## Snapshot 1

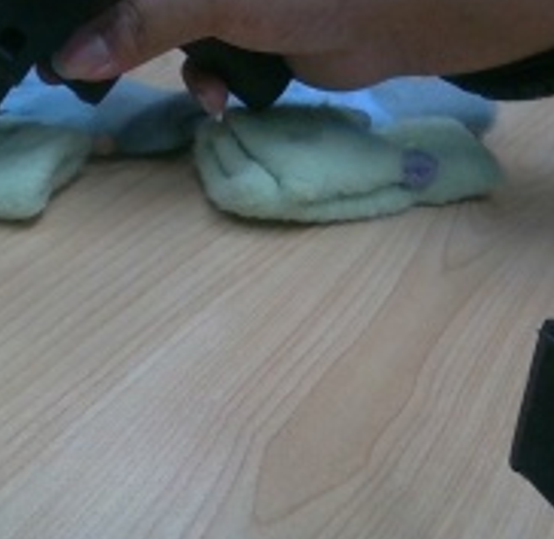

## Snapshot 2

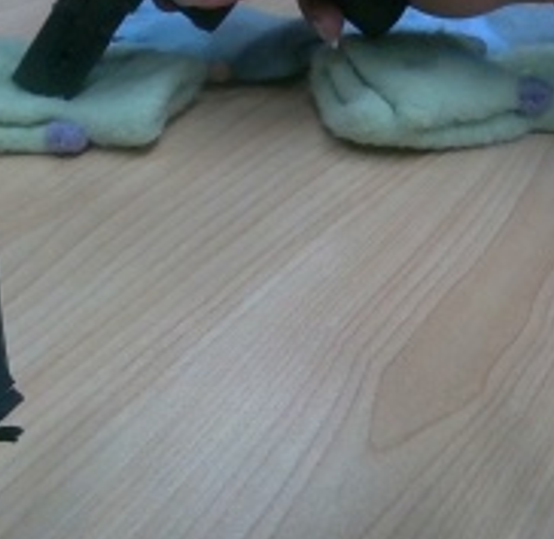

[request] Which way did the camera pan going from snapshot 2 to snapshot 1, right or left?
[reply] right
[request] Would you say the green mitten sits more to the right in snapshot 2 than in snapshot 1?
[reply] yes
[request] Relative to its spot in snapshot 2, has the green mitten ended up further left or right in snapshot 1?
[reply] left
